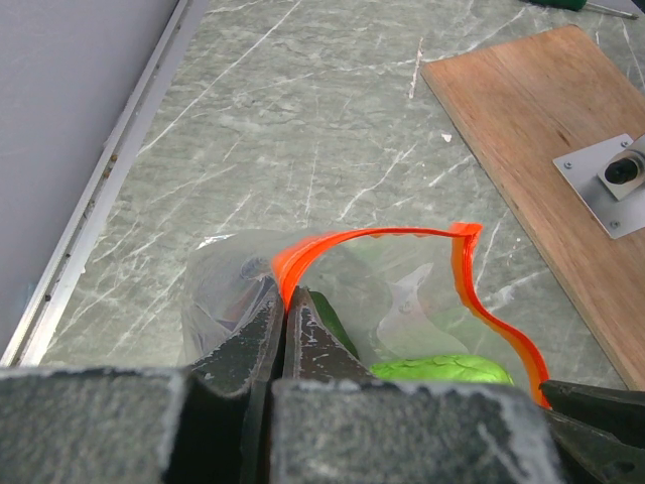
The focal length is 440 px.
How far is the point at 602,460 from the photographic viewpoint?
132 millimetres

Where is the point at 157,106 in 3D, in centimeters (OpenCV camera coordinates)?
(-18.8, -15.4, 49.0)

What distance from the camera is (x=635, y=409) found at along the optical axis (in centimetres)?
15.4

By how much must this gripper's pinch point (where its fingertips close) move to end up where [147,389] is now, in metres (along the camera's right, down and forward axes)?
(-0.003, -0.007, -0.116)

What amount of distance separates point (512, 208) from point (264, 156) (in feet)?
0.85

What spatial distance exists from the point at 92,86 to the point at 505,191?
0.45 m

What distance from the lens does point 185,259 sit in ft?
1.33

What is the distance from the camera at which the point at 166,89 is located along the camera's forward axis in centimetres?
50.7

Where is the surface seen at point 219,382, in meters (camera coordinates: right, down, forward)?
(-0.017, 0.023, 0.071)

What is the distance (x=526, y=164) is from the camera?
457mm

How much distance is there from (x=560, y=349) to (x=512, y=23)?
0.42 meters

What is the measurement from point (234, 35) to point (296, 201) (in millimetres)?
250

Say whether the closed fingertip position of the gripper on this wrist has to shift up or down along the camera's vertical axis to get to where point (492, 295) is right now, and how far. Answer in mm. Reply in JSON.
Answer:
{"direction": "down", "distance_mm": 32}

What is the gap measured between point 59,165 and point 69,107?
0.195ft

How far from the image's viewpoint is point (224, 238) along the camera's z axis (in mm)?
418

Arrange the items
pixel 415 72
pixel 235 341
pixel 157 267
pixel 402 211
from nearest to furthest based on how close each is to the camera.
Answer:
pixel 235 341 → pixel 157 267 → pixel 402 211 → pixel 415 72

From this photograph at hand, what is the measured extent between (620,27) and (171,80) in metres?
0.58

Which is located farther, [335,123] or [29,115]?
[335,123]

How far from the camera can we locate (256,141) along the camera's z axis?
1.537 ft

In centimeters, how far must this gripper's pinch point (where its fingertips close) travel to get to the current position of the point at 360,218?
29.2

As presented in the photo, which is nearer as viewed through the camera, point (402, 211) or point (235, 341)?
point (235, 341)

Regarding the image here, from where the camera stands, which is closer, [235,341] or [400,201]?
[235,341]

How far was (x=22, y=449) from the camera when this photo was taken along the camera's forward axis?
0.03 m

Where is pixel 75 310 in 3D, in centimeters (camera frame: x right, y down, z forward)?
(-22.2, 6.1, 38.1)

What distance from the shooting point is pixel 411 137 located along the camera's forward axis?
1.578 feet

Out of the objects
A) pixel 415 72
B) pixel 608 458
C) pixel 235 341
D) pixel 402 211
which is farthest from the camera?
pixel 415 72

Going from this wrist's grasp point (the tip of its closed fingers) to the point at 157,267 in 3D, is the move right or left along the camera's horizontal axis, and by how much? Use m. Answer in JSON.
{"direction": "left", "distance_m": 0.144}
